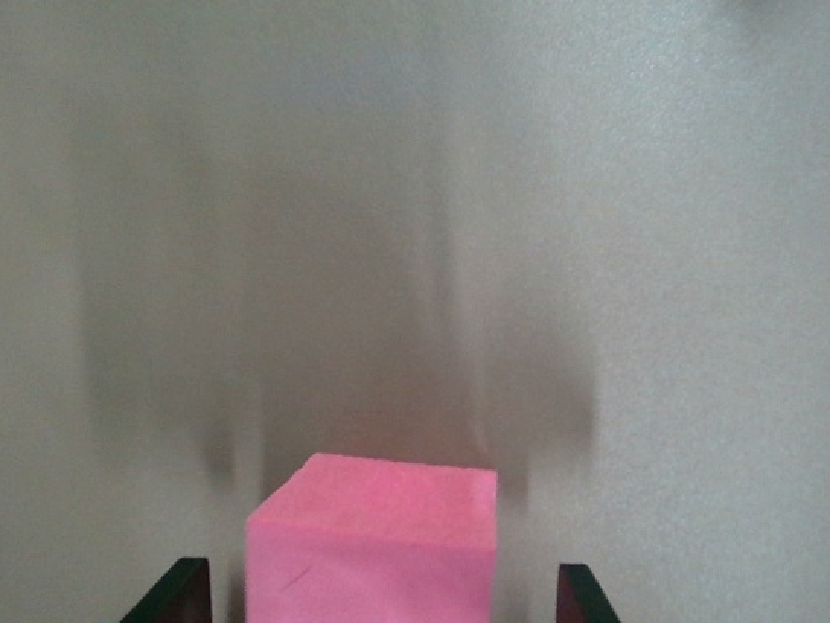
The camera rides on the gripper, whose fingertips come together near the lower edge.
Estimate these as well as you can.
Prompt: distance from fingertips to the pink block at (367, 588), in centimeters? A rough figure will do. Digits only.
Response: 4

